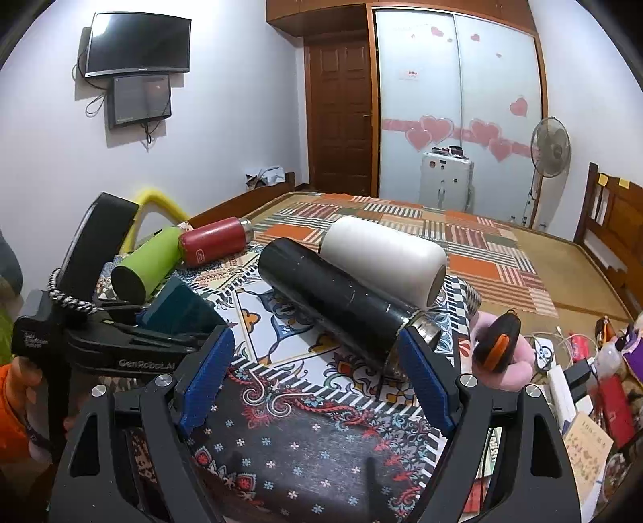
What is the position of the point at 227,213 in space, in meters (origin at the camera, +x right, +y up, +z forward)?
(-0.383, 0.222, 1.025)

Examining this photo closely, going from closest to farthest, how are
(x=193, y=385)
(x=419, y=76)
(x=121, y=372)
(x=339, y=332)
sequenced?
(x=193, y=385) < (x=121, y=372) < (x=339, y=332) < (x=419, y=76)

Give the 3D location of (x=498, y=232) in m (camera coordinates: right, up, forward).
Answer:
(0.877, 0.151, 0.945)

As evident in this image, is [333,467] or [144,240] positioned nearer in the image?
[333,467]

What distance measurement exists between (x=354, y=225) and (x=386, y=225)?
0.769m

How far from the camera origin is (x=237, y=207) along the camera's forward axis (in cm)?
108.0

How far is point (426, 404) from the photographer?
0.071 metres

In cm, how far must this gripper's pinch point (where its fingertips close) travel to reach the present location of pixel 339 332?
8.2

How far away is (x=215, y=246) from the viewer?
0.368m

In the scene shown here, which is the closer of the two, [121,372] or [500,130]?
[121,372]

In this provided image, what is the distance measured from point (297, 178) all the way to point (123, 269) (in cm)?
283.5

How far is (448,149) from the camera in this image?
1519 mm

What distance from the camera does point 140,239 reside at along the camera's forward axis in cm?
114.8

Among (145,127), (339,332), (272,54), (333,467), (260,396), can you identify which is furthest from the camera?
(272,54)

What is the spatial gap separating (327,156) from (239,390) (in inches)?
114.20

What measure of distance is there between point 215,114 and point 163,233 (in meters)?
1.561

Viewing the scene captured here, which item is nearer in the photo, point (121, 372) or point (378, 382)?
point (121, 372)

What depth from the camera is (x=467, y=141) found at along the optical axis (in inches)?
62.31

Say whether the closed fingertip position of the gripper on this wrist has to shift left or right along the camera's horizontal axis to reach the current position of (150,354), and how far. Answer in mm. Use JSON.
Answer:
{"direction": "left", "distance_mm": 89}

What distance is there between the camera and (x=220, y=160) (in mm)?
1639

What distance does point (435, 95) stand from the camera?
4.946 feet

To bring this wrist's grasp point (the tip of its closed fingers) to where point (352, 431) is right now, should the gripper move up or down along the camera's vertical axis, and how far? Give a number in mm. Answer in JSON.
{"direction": "down", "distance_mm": 86}

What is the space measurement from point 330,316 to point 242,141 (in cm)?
202.9

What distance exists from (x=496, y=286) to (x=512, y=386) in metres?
0.391

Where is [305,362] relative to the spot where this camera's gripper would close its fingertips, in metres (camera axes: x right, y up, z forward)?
(-0.010, -0.052, 0.083)

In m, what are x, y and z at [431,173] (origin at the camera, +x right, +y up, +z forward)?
(0.825, 0.643, 1.548)

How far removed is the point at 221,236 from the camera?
37.4cm
